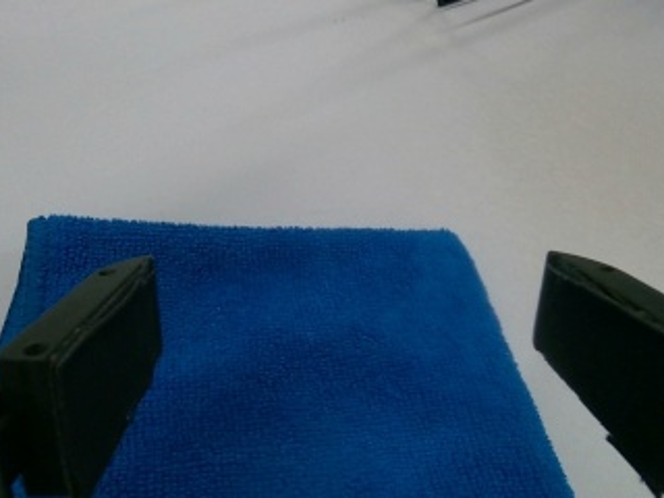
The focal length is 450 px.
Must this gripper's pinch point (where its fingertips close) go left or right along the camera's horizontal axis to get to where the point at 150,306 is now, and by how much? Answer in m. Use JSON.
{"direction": "left", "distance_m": 0.038}

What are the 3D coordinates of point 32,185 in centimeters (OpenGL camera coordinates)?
(-12.7, 2.7, -18.1)

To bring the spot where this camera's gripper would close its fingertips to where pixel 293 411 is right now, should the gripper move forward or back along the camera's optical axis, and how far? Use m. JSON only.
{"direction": "forward", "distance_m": 0.025}

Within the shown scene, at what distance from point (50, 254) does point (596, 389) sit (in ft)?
0.50

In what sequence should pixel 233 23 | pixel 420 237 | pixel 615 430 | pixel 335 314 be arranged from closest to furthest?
pixel 615 430 < pixel 335 314 < pixel 420 237 < pixel 233 23

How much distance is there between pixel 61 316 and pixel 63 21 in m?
0.26

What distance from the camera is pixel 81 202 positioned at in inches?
7.07

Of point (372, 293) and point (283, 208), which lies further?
point (283, 208)

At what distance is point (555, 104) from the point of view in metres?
0.27

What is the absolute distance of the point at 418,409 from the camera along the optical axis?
0.14 m

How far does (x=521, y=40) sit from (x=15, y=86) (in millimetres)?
307

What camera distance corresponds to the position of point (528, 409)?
0.15 m

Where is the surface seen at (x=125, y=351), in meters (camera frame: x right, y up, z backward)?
(-0.036, -0.018, -0.076)

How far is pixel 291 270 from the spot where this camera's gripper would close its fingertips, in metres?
0.06

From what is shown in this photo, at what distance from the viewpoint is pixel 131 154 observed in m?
0.20

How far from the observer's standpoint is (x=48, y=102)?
0.694 ft

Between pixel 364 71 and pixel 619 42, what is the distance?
0.20 meters

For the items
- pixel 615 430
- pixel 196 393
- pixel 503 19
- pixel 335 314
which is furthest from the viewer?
pixel 503 19

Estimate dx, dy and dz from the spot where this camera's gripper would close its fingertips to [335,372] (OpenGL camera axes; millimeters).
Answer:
(-1, -38, -36)

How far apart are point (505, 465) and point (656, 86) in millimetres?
277

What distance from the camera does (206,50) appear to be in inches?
10.02

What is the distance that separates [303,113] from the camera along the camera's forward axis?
0.23 m

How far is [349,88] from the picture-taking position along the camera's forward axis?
0.825ft

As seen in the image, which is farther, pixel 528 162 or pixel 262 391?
pixel 528 162

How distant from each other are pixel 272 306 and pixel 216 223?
0.158 feet

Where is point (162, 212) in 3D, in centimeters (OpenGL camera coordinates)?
(-7.0, 1.5, -18.3)

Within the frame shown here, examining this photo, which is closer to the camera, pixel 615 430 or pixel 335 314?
pixel 615 430
